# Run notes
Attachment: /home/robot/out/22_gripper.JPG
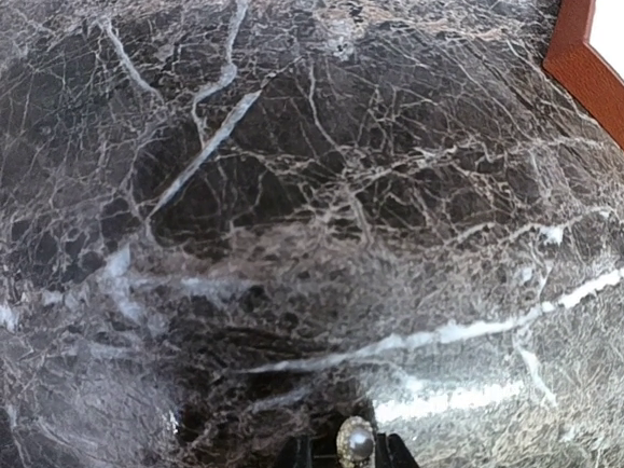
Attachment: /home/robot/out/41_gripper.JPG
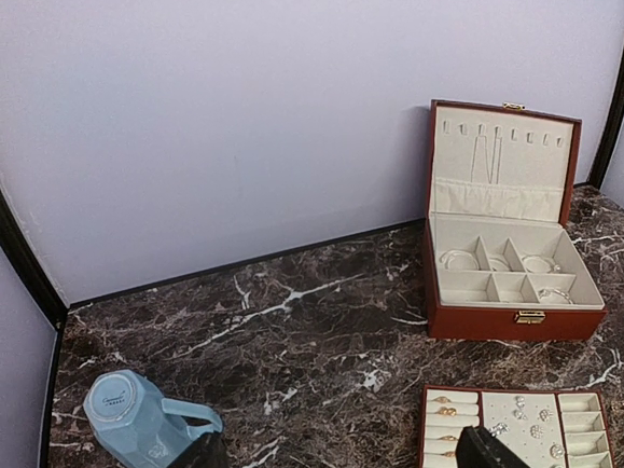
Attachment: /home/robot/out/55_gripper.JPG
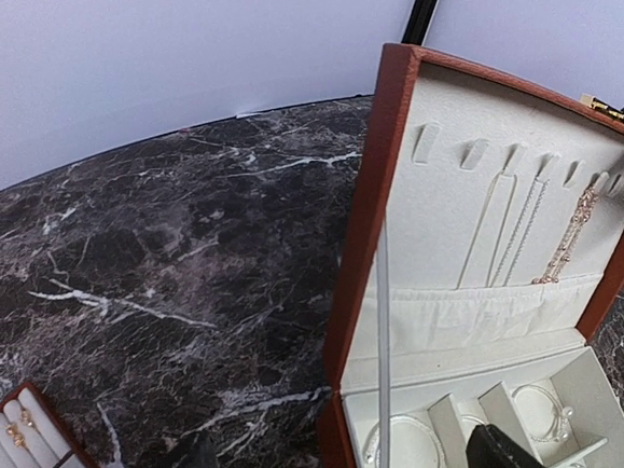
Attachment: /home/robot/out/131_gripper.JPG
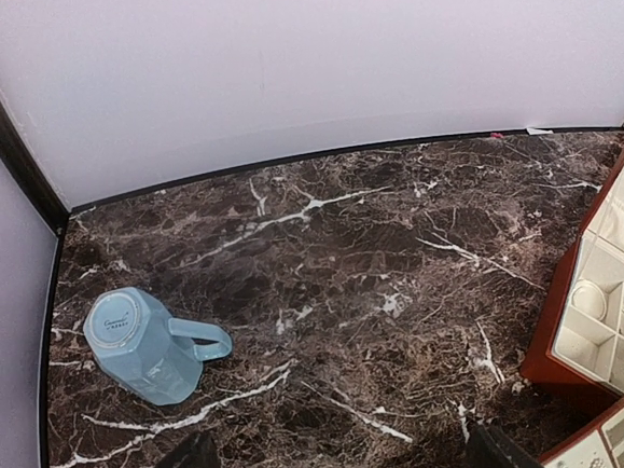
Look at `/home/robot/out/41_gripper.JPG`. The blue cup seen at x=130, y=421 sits 0.236 m from the gripper's fingertips.
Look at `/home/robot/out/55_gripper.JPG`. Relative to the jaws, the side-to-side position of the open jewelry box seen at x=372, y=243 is 0.012 m to the right.
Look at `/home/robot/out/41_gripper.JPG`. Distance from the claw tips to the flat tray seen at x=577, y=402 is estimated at 0.368 m.
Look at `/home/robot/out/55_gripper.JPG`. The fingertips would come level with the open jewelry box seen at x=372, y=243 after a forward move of 0.075 m.
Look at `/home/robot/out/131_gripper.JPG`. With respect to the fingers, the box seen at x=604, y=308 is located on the right.
